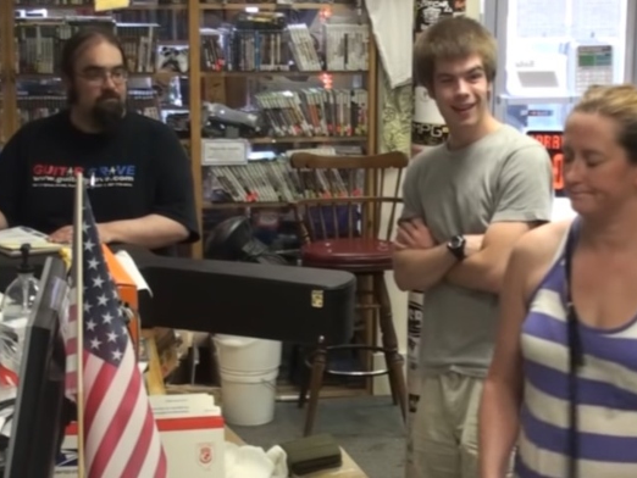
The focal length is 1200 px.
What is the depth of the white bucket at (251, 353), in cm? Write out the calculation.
Edge pixels: (214, 351), (280, 358)
True span: about 24.8 cm
Apparent span = sqrt((280 - 214)^2 + (358 - 351)^2) = 66 px
Distance from the camera = focal length * true span / apparent span = 1200 * 24.8 / 66 = 450.9 cm
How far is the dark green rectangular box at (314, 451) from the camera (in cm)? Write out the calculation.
Edge pixels: (287, 459), (339, 447)
True span: about 10.9 cm
Apparent span = sqrt((339 - 287)^2 + (459 - 447)^2) = 53 px
Distance from the camera = focal length * true span / apparent span = 1200 * 10.9 / 53 = 246.8 cm
